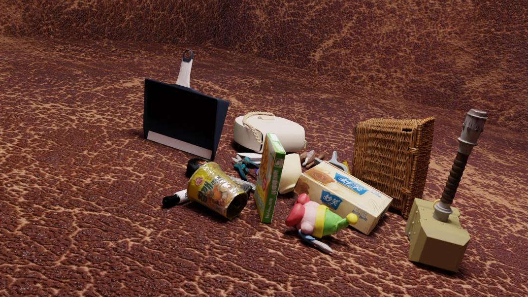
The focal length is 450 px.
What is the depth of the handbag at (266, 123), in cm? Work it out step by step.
Edges: (233, 132), (304, 131)
Physical size across the view ≈ 22.5 cm
Size in pixels = √((304 - 233)² + (132 - 131)²) = 71 px
Distance from the camera = focal length × physical size / size in pixels = 450 × 22.5 / 71 = 142.6 cm
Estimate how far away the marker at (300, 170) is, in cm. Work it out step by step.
Edges: (254, 172), (302, 171)
Physical size across the view ≈ 13.2 cm
Size in pixels = √((302 - 254)² + (172 - 171)²) = 48 px
Distance from the camera = focal length × physical size / size in pixels = 450 × 13.2 / 48 = 123.8 cm
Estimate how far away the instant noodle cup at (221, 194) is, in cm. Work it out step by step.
Edges: (194, 171), (238, 214)
Physical size across the view ≈ 13.3 cm
Size in pixels = √((238 - 194)² + (214 - 171)²) = 62 px
Distance from the camera = focal length × physical size / size in pixels = 450 × 13.3 / 62 = 96.5 cm
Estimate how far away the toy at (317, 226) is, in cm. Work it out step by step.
Edges: (300, 194), (355, 224)
Physical size across the view ≈ 13.4 cm
Size in pixels = √((355 - 300)² + (224 - 194)²) = 63 px
Distance from the camera = focal length × physical size / size in pixels = 450 × 13.4 / 63 = 95.7 cm
